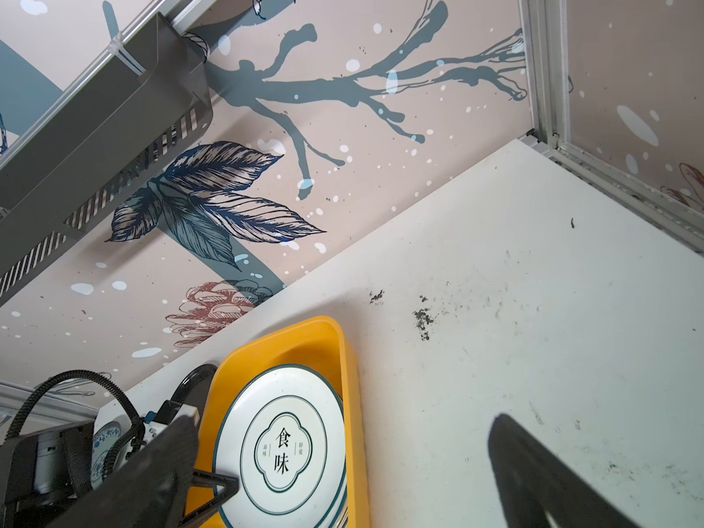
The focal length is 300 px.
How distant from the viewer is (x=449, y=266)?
457mm

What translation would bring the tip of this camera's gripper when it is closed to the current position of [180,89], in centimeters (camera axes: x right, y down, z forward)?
(-15.5, -19.9, 16.8)

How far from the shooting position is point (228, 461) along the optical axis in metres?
0.388

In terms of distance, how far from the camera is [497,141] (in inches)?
21.41

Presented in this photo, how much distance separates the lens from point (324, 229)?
1.924 ft

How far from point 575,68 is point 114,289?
85.2 centimetres

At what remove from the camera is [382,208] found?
0.583m

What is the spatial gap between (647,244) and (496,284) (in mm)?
159

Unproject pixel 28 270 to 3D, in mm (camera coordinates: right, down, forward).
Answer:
(-379, 7, 333)

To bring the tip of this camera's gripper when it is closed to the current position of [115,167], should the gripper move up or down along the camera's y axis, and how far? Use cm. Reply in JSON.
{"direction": "up", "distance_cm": 13.7}

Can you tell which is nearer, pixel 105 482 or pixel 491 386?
pixel 105 482

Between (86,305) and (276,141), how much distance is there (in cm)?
49.1

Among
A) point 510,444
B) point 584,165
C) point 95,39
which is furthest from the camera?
point 584,165

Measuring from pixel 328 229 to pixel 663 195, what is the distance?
497 mm

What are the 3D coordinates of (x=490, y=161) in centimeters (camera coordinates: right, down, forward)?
(24.4, -16.9, 53.0)

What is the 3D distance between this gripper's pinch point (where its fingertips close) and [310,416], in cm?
32.7

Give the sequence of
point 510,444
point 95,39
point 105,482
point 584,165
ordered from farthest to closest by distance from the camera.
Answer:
point 584,165
point 95,39
point 510,444
point 105,482

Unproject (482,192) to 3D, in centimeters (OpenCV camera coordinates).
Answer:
(21.8, -11.2, 50.3)

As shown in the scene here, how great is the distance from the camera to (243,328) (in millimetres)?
627

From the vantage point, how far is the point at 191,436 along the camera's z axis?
0.091 m

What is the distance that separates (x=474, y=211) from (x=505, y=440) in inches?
17.60

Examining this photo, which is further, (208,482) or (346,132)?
(346,132)

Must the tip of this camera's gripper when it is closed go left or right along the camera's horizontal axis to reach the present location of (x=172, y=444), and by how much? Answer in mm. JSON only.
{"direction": "left", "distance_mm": 48}

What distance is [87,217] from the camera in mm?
313

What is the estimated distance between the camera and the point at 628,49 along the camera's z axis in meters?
0.342

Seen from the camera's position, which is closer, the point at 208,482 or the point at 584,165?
the point at 208,482

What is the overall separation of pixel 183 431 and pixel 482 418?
33.2cm
